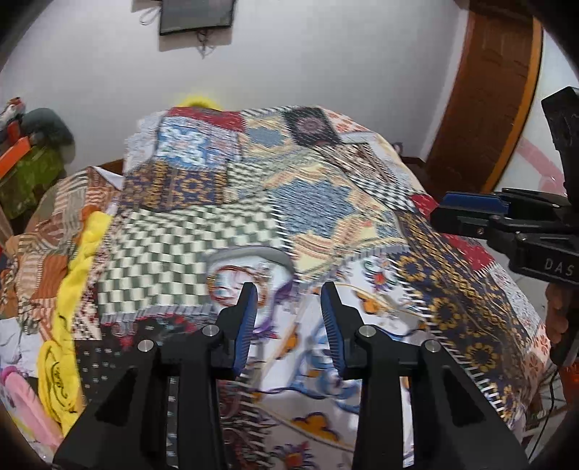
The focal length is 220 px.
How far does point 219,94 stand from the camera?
3.569ft

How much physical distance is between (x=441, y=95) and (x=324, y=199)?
7.056 feet

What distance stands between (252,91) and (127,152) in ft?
3.266

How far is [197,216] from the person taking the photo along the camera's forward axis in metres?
0.320

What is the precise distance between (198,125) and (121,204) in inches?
11.27

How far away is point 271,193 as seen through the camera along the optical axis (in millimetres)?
349

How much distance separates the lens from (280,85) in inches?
45.65

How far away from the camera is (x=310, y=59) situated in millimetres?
1064

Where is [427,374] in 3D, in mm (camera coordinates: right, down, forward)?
(45, 47, 52)

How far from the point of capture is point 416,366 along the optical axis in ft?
0.200

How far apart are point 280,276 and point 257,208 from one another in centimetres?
12.7

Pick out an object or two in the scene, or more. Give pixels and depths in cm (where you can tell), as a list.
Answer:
- small grey-rimmed jewelry tray (250, 256): 24.9 cm
- wooden door (485, 90)

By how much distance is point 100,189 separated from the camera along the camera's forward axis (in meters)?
0.601

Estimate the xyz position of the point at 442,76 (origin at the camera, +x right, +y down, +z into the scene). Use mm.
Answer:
(1386, -1427, 1278)

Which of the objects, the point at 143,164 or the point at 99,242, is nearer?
the point at 99,242

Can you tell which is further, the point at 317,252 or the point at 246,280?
the point at 317,252

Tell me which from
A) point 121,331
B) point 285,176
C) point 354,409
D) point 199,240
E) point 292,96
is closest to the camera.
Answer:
point 354,409

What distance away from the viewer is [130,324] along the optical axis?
0.193 metres
